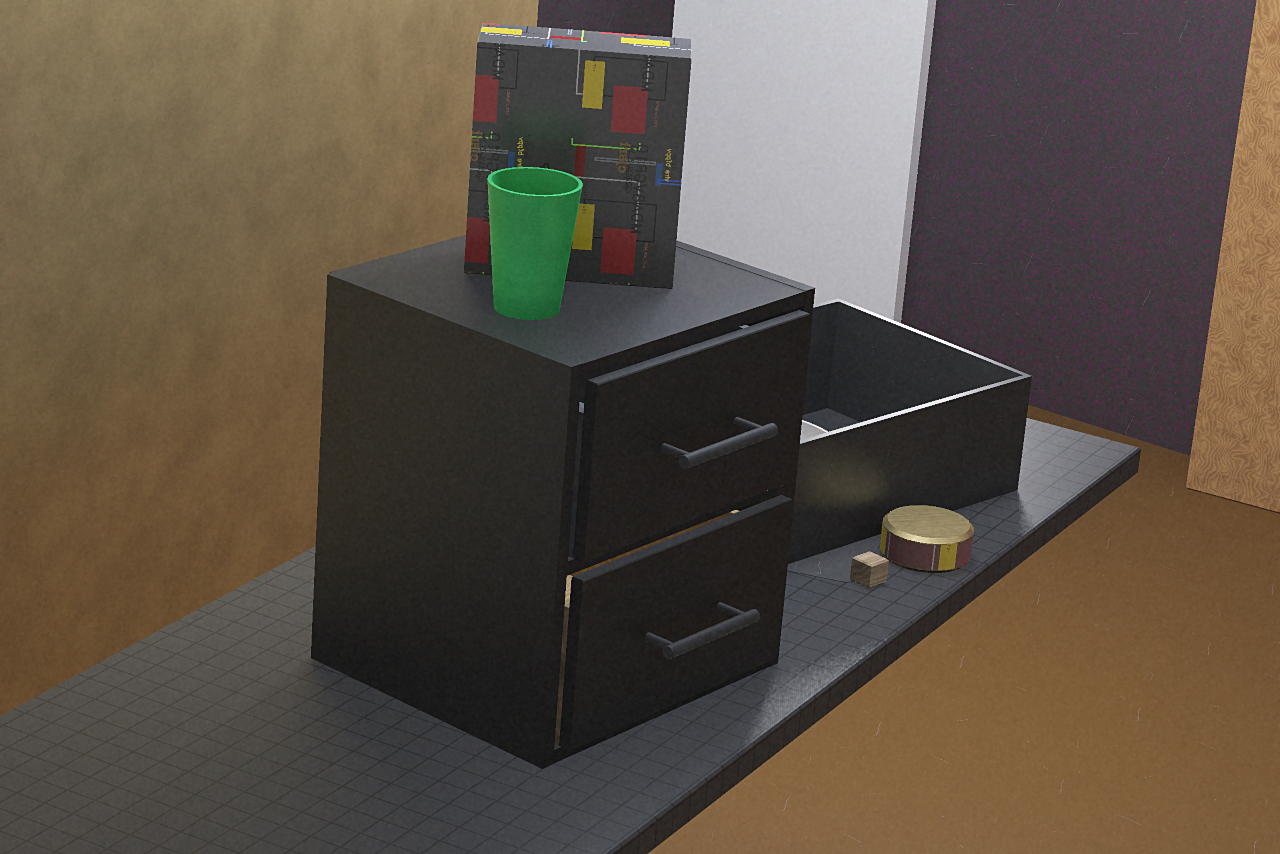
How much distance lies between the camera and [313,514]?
3.516m

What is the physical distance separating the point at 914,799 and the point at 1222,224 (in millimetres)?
1478

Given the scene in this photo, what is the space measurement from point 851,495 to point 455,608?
55.2cm

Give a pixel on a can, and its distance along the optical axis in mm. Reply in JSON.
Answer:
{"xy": [926, 539], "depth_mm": 3086}

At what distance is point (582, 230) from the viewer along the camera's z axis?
2.723 metres

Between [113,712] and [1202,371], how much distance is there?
3.177 m

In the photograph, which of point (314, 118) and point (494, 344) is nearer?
point (494, 344)

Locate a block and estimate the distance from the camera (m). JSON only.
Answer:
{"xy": [869, 569], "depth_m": 3.048}

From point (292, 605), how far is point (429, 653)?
0.237 metres

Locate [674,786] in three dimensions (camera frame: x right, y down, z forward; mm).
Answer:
(27, 285, 2668)

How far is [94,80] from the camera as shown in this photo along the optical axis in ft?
9.871

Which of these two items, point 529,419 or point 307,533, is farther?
point 307,533

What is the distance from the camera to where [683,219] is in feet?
18.716

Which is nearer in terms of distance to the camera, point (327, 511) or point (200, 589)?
point (327, 511)

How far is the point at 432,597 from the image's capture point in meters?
2.717

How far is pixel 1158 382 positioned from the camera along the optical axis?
5626 millimetres

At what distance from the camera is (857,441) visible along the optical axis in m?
3.106

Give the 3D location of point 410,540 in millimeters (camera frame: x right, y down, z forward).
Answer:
(-185, 92, 2719)

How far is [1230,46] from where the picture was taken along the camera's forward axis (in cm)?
538.8
